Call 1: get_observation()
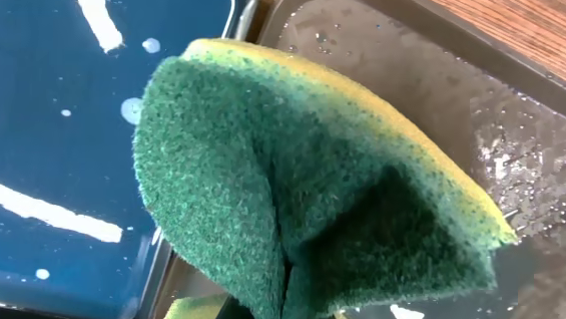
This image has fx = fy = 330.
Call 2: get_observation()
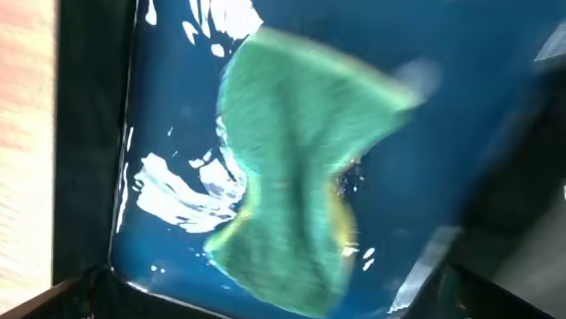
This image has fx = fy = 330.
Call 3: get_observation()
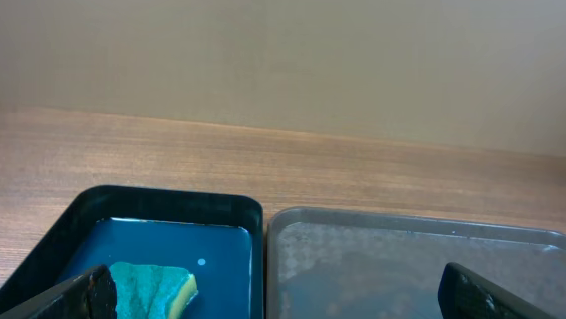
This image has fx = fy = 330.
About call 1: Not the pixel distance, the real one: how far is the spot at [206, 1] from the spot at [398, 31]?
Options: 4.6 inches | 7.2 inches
4.6 inches
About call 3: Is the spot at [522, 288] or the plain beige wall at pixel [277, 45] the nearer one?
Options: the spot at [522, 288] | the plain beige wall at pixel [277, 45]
the spot at [522, 288]
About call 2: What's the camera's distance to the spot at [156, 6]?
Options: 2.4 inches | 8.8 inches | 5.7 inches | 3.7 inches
5.7 inches
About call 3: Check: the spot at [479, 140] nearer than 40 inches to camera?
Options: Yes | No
Yes
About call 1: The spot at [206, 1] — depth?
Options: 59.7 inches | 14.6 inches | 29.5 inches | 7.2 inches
7.2 inches
